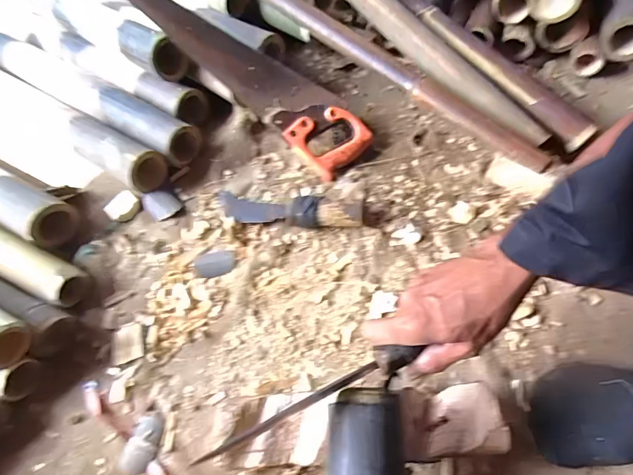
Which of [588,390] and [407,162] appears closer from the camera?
[588,390]

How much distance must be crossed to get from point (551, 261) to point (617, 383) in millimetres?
239

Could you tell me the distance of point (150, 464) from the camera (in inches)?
18.20

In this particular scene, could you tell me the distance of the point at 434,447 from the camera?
43.2 cm

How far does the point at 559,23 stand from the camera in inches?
28.05

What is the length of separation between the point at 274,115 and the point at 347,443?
1.596 ft

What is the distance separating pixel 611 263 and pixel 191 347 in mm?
464

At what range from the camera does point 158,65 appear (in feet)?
2.252

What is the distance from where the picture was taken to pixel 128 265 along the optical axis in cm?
61.0

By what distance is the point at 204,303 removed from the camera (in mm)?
565

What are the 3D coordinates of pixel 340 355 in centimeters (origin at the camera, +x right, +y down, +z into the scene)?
(3.0, 15.1, 52.0)

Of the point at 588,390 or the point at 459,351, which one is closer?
the point at 459,351

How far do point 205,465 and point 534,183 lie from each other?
55.7 centimetres

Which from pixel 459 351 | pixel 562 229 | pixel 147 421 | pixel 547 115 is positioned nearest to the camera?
pixel 562 229

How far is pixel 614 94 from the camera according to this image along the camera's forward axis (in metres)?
0.708

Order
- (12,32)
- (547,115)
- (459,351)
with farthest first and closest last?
(12,32) > (547,115) > (459,351)

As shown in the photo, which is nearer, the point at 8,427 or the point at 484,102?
the point at 8,427

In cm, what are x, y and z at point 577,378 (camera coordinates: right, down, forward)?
(29.8, 16.1, 46.7)

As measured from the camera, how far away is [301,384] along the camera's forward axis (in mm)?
504

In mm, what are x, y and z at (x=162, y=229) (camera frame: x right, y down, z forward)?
(-240, -13, 637)

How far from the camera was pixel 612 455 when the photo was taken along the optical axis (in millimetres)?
413

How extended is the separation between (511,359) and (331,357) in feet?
0.728

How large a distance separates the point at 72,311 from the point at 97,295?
0.121 feet
